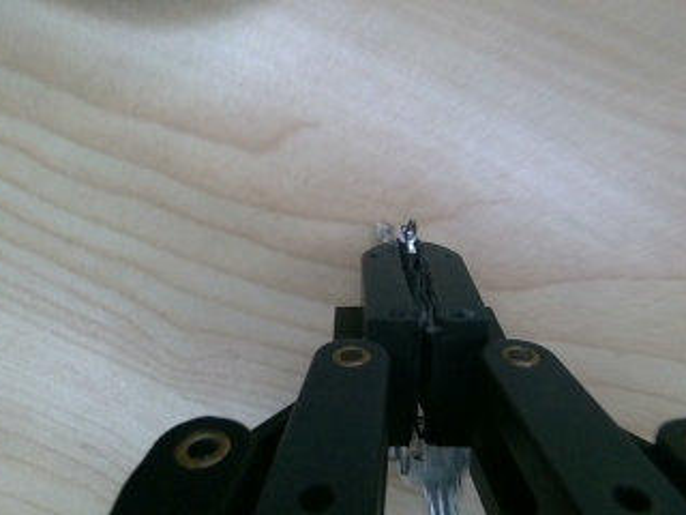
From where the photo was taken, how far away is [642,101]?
4.68 inches

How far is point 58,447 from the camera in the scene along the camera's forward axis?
13.9cm

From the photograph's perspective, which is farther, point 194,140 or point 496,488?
point 194,140

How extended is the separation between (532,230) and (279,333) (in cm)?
7.5

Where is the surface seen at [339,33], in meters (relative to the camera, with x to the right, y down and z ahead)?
(-0.001, -0.060, 0.124)

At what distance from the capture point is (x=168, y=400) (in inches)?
5.32

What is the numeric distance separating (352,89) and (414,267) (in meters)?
0.056

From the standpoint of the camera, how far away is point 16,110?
0.133 m

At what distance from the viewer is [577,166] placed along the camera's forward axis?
121 mm

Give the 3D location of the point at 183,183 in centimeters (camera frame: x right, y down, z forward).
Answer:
(-4.4, -2.0, 13.0)

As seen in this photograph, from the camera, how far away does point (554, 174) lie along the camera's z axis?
0.122 metres

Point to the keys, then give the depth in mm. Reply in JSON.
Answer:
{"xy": [440, 473], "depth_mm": 102}

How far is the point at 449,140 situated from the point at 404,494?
3.55 inches

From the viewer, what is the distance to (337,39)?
0.124 meters

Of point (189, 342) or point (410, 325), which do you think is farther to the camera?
point (189, 342)

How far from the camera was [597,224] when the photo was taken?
0.122 metres
